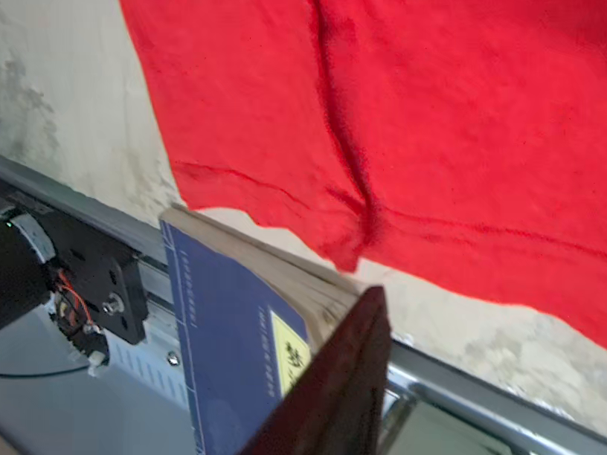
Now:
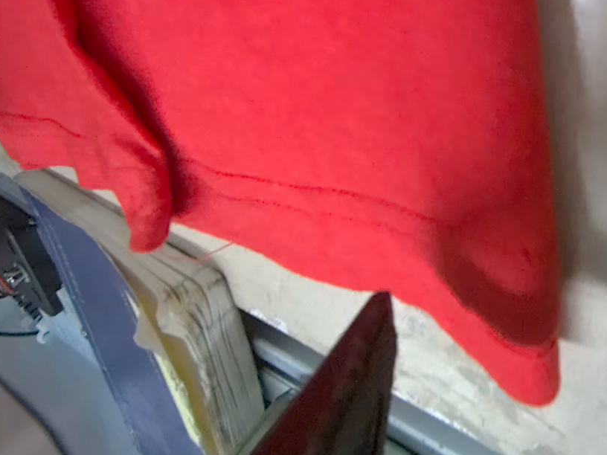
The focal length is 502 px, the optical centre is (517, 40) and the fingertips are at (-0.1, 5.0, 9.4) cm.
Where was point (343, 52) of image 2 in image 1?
[540, 143]
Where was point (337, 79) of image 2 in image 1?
[531, 159]
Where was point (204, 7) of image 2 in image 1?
[434, 107]
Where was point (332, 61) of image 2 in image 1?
[530, 148]
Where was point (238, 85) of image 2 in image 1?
[445, 157]
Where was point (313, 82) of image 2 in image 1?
[511, 159]
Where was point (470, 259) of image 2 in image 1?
out of view
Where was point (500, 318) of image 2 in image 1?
out of view
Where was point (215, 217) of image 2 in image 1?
[389, 250]
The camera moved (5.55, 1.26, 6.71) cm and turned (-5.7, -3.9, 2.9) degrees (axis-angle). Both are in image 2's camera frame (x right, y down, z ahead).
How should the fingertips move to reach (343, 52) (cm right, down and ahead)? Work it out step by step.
In image 1: (540, 143)
Lens distortion: small
Corrected for the turn = (540, 143) rotated by (5.7, 3.9, -2.9) degrees = (578, 90)
Shift in x = 578 - 343 = 235 px
Pixels from centre = 578 - 517 = 61 px
Depth = (focal length × move right - pixels from centre × move ahead) / shift = (502 × 5.55 - 61 × 6.71) / 235 = (2786.1 - 409.31) / 235 = 2376.79 / 235 = 10.1 cm
Right of the camera = (x - centre x) × depth / focal length = (343 - 517) × 10.1 / 502 = -3.5 cm
Down from the camera = (y - centre y) × depth / focal length = (52 - 40) × 10.1 / 502 = 0.2 cm
Offset = (right, down, depth) - fingertips = (-3.5, 0.2, 10.1) - (-0.1, 5.0, 9.4) = (-3.4, -4.8, 0.7) cm
Would closing now pinch that exact spot? no
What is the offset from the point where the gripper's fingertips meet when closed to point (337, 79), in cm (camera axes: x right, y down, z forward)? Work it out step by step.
In image 1: (531, 159)
Lens distortion: small
Corrected for the turn = (531, 159) rotated by (5.7, 3.9, -2.9) degrees = (569, 106)
Shift in x = 569 - 337 = 232 px
Pixels from centre = 569 - 517 = 52 px
Depth = (focal length × move right - pixels from centre × move ahead) / shift = (502 × 5.55 - 52 × 6.71) / 232 = (2786.1 - 348.92) / 232 = 2437.18 / 232 = 10.5 cm
Right of the camera = (x - centre x) × depth / focal length = (337 - 517) × 10.5 / 502 = -3.8 cm
Down from the camera = (y - centre y) × depth / focal length = (79 - 40) × 10.5 / 502 = 0.8 cm
Offset = (right, down, depth) - fingertips = (-3.8, 0.8, 10.5) - (-0.1, 5.0, 9.4) = (-3.7, -4.2, 1.1) cm
Would closing now pinch that exact spot? no
